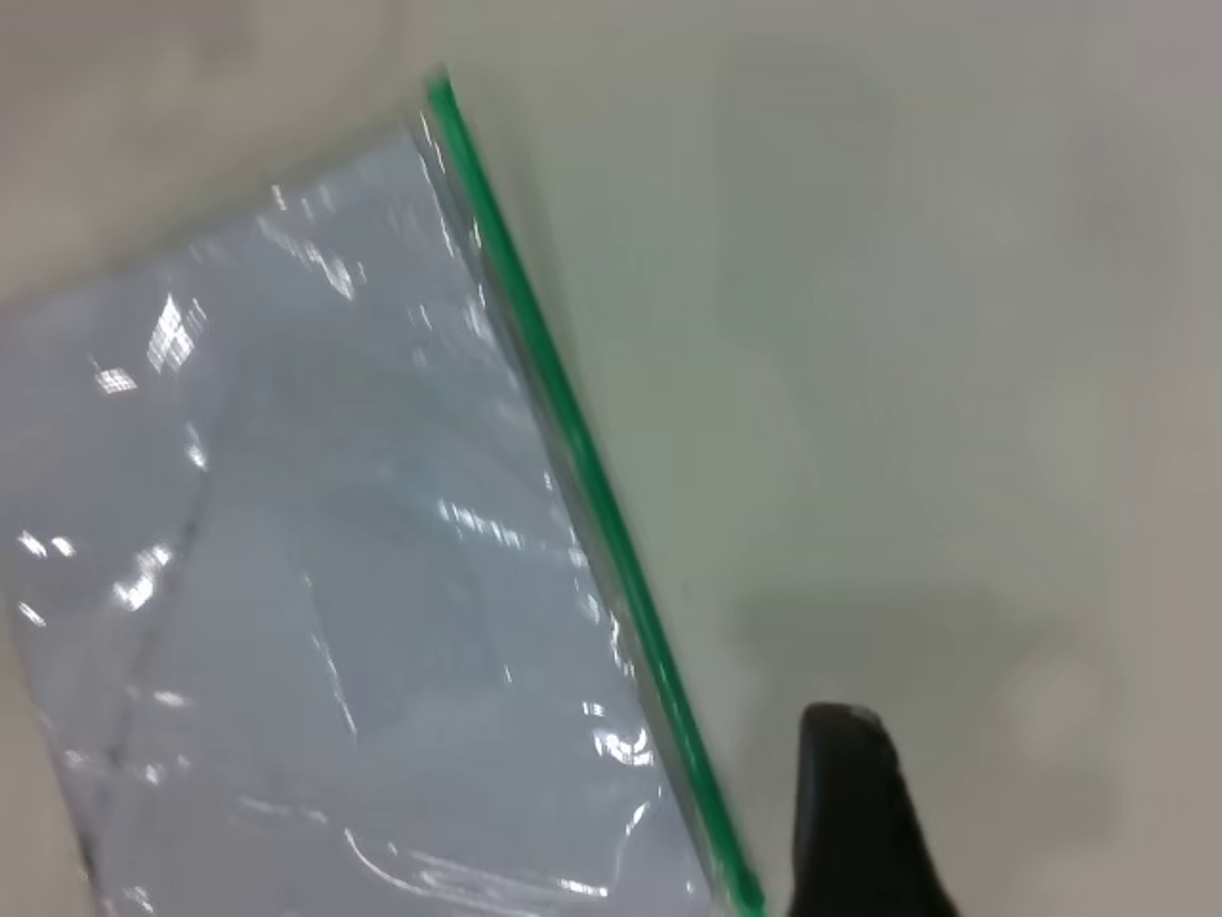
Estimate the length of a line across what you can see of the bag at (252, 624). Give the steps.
Real span ≈ 23.6 cm
Endpoints: (37, 705), (612, 491)
Apparent span = sqrt((612 - 37)^2 + (705 - 491)^2) = 614 px
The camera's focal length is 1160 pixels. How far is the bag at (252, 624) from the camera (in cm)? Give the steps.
Distance = focal length * real span / apparent span = 1160 * 23.6 / 614 = 44.6 cm
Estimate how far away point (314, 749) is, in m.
0.442
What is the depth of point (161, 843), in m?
0.442
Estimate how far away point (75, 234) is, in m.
0.470
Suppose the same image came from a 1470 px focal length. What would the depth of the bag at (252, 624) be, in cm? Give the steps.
Distance = focal length * real span / apparent span = 1470 * 23.6 / 614 = 56.5 cm
